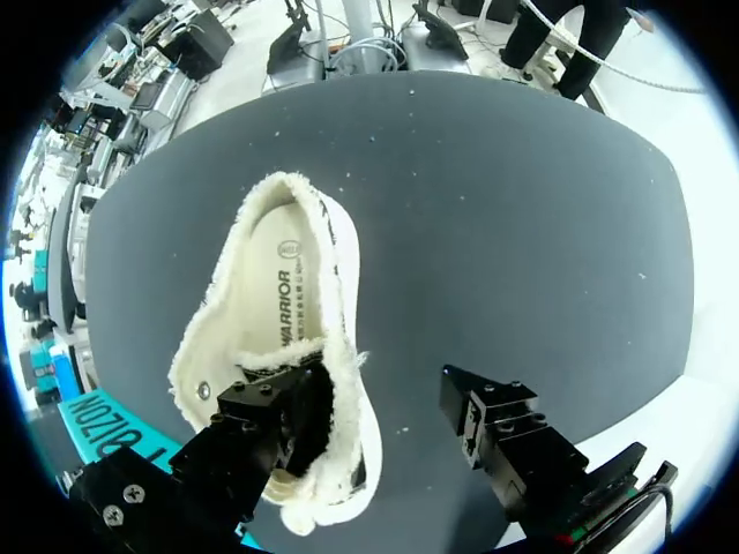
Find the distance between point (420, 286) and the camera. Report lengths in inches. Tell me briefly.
From the viewpoint of this photo, point (420, 286) is 6.5 inches away.
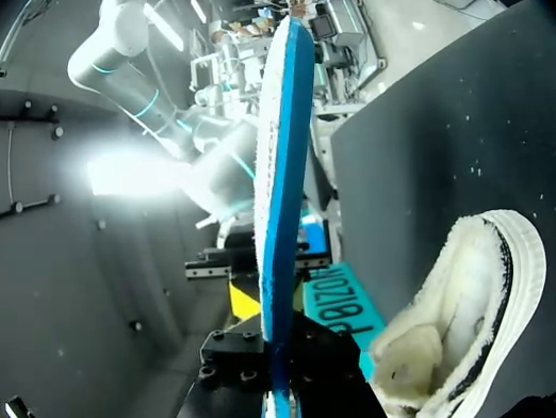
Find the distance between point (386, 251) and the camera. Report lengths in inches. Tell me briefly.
From the viewpoint of this photo, point (386, 251) is 14.0 inches away.
